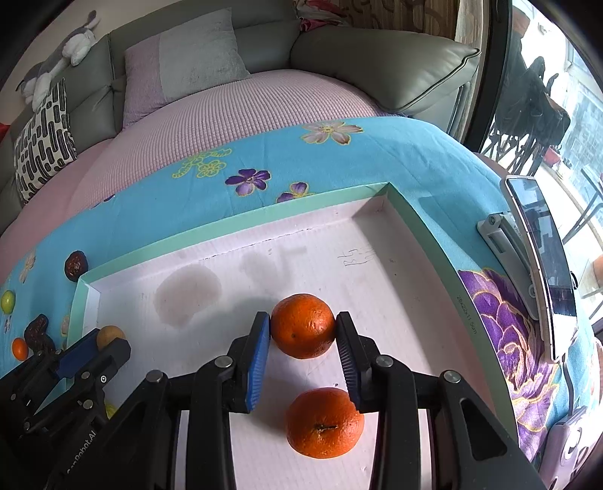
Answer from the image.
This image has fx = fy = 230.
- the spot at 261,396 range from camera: 11.7 cm
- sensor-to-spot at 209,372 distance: 6.9 cm
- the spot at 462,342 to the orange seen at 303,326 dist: 10.6 cm
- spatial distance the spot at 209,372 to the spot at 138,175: 36.6 cm
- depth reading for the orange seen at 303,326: 10.6 cm
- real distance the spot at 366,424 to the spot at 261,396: 6.4 cm
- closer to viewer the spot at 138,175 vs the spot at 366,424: the spot at 366,424
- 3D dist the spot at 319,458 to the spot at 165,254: 17.1 cm
